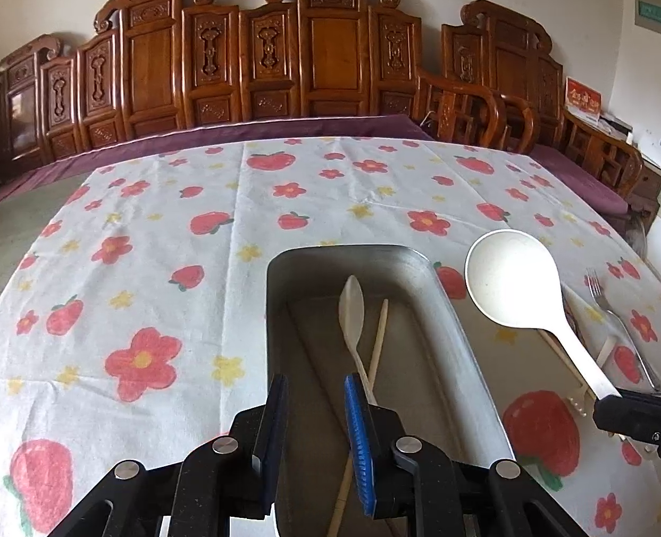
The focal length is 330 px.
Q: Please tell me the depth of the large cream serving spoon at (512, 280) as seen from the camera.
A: approx. 16.7 cm
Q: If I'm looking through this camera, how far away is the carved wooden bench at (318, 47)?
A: approx. 103.9 cm
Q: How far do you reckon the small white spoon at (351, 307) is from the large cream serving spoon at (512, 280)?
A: approx. 11.5 cm
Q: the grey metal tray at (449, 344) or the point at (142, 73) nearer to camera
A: the grey metal tray at (449, 344)
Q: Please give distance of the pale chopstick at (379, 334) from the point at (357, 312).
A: approx. 3.2 cm
